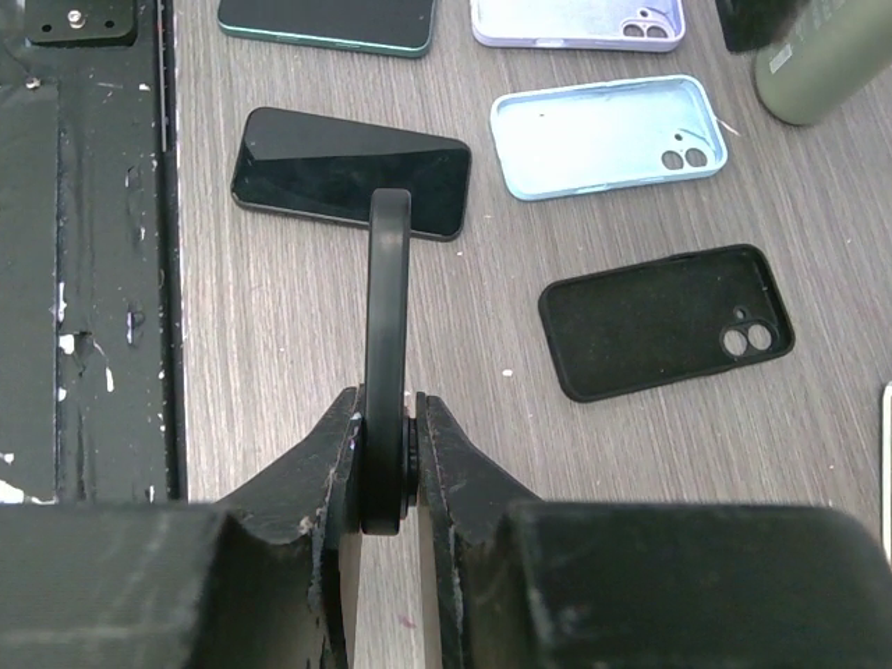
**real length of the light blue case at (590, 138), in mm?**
153 mm

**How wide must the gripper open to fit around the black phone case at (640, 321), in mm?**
76 mm

